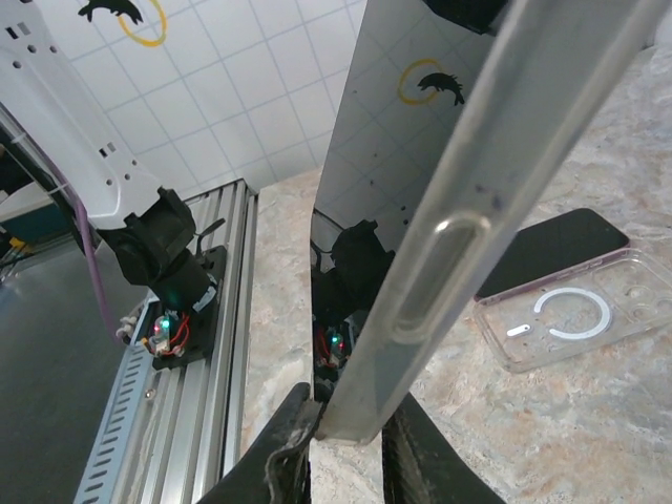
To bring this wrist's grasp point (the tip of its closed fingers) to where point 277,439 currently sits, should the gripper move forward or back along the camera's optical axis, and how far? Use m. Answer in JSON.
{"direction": "back", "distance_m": 0.028}

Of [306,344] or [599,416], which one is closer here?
[599,416]

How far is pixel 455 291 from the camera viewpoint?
0.192ft

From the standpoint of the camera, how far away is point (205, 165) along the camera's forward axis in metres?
0.741

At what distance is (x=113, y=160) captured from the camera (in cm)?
38.5

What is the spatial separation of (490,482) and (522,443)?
0.034 m

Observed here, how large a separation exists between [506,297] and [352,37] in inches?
19.34

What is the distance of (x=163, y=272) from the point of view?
1.454 feet

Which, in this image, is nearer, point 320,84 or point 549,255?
point 549,255

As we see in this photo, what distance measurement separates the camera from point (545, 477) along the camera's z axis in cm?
25.6

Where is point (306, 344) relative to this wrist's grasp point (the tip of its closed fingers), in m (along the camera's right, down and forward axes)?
(-0.036, 0.057, 0.312)

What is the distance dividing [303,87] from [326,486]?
59.3 centimetres

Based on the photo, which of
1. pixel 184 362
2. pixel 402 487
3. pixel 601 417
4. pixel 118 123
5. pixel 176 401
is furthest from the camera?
pixel 118 123

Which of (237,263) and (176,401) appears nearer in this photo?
(176,401)

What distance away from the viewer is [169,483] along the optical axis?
33.9cm

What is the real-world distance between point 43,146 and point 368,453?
36.8cm

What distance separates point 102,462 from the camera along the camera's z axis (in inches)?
14.85

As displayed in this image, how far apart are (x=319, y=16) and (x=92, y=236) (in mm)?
459

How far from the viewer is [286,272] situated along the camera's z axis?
19.98 inches

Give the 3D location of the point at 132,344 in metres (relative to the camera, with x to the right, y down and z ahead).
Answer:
(-0.253, 0.113, 0.498)

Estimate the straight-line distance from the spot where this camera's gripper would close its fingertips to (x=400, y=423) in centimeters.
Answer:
2.5

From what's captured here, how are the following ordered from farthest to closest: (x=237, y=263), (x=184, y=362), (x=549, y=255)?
(x=237, y=263) > (x=184, y=362) > (x=549, y=255)

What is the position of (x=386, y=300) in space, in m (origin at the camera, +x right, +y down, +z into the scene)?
(0.007, 0.007, 0.063)

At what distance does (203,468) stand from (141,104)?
574 mm

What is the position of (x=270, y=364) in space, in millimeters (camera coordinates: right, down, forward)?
(-68, 110, 402)

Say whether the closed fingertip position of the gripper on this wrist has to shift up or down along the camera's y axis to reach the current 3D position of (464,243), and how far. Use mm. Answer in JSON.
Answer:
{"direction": "up", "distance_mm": 36}

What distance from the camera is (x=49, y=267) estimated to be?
763mm
